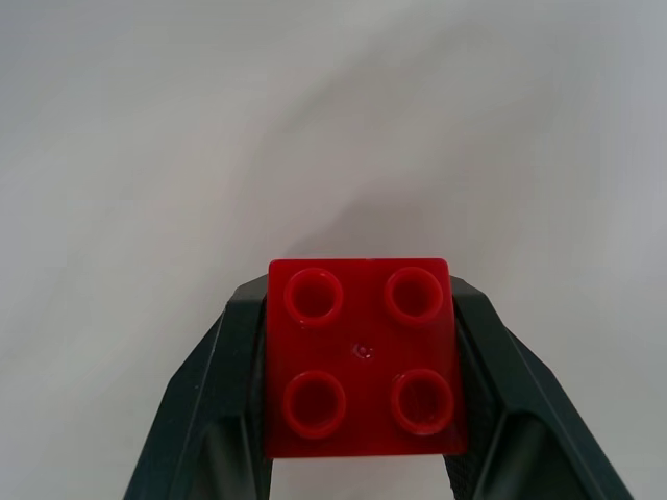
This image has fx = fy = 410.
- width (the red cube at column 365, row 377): 0.03 metres.
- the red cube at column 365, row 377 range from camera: 0.07 metres.
